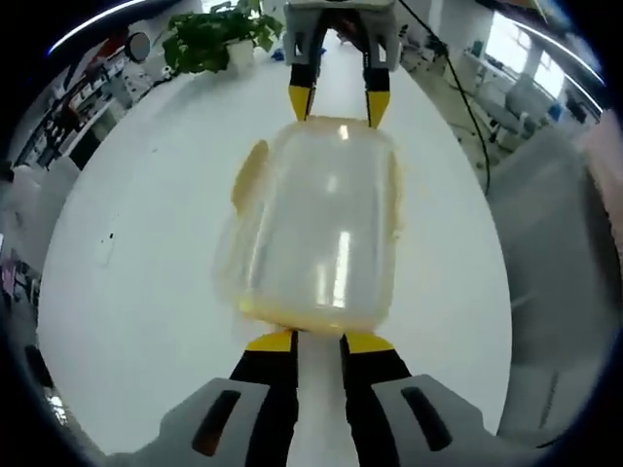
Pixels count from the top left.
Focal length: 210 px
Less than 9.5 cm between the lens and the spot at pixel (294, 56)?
No.

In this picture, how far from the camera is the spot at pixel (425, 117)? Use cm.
32.3 cm.

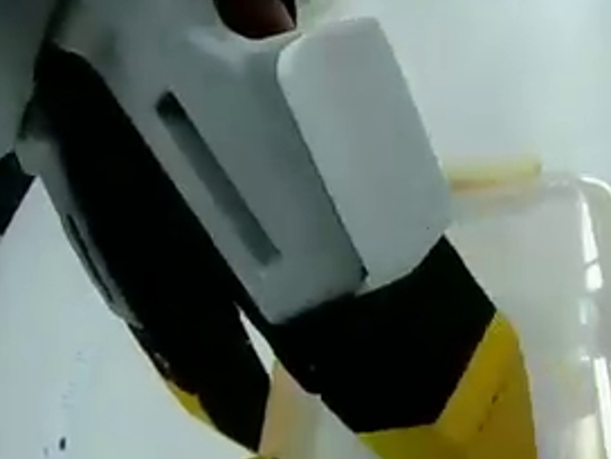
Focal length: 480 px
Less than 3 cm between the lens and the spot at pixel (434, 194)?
No.

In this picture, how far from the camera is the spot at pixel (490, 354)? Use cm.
7.1 cm.

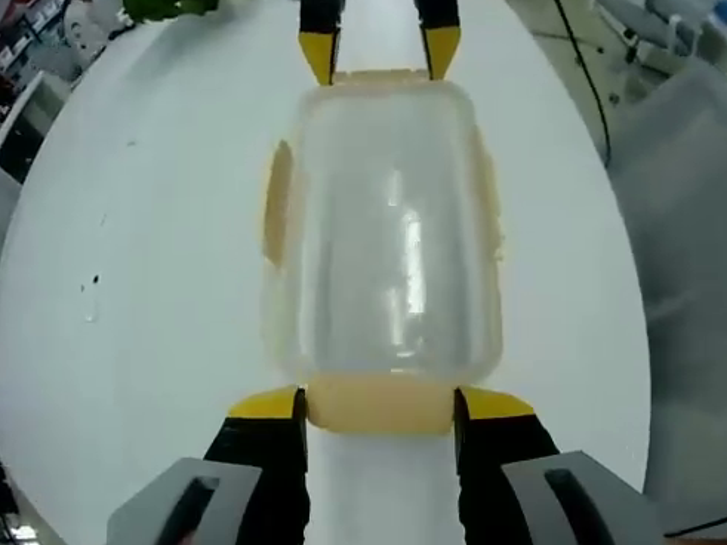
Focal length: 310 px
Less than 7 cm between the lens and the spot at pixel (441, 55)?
No.

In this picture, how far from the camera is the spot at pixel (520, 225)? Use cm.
24.1 cm.

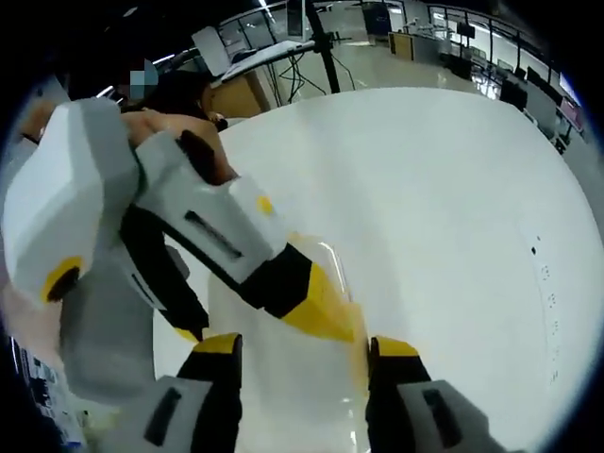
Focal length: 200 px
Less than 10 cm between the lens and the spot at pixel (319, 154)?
No.

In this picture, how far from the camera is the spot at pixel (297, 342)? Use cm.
17.6 cm.

